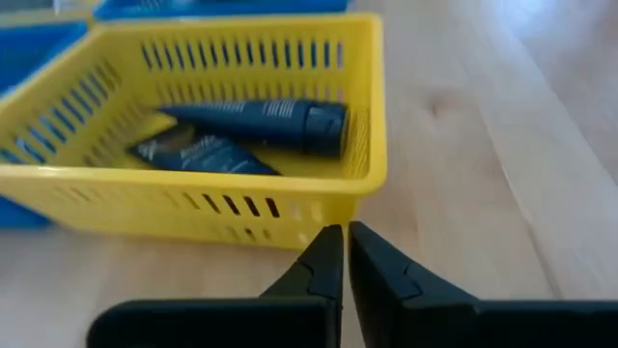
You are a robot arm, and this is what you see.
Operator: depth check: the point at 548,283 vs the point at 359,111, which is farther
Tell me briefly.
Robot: The point at 359,111 sits farther back.
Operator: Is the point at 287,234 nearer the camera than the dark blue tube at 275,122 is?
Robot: yes
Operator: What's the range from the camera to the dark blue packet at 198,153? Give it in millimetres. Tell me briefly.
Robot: Roughly 156 mm from the viewpoint.
